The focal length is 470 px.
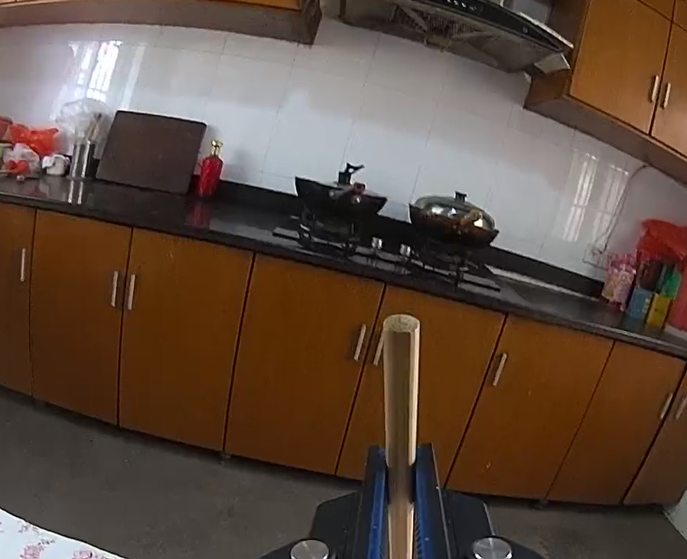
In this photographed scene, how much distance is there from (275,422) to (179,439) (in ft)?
1.133

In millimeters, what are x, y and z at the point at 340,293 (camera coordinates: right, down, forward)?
(-10, 39, 1320)

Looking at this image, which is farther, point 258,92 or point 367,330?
point 258,92

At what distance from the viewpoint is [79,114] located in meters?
1.658

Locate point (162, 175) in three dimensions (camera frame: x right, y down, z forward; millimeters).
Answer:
(-705, -414, 1718)

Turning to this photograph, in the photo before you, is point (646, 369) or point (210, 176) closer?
point (646, 369)

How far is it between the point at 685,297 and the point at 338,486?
154.4cm

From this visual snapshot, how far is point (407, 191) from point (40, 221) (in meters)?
1.326

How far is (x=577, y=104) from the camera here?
1.428 metres

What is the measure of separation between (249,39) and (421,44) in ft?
2.228

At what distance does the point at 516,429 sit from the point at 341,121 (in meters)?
1.290

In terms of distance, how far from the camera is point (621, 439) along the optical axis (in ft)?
4.710

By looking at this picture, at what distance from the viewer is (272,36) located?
166.9cm

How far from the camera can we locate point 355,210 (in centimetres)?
146.0

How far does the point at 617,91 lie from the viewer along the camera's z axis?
138.0 centimetres

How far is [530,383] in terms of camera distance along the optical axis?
4.539 ft

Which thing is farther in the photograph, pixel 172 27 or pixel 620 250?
pixel 620 250

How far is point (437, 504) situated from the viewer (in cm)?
8.6

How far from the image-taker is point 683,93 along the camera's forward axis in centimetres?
136.9

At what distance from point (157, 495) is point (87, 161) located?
51.70 inches

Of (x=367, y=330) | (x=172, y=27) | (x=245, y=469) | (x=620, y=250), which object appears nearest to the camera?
(x=367, y=330)

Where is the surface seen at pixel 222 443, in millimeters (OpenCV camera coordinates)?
(-403, 516, 1428)

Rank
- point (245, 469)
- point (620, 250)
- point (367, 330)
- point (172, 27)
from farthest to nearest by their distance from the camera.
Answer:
point (620, 250), point (172, 27), point (245, 469), point (367, 330)
